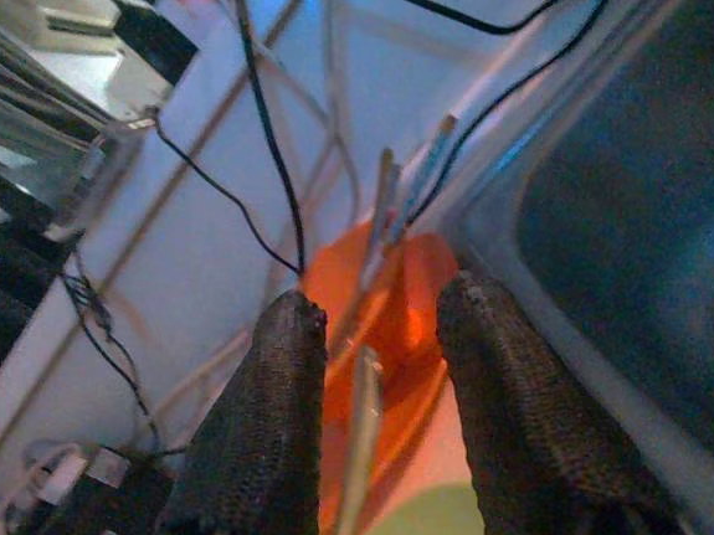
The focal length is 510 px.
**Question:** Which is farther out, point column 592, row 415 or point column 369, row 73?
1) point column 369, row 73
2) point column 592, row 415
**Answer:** 1

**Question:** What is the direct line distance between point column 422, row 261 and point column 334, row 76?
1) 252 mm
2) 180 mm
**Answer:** 2

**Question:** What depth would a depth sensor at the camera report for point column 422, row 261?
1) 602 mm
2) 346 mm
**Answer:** 2

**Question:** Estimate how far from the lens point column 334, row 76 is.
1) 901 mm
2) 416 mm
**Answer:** 2

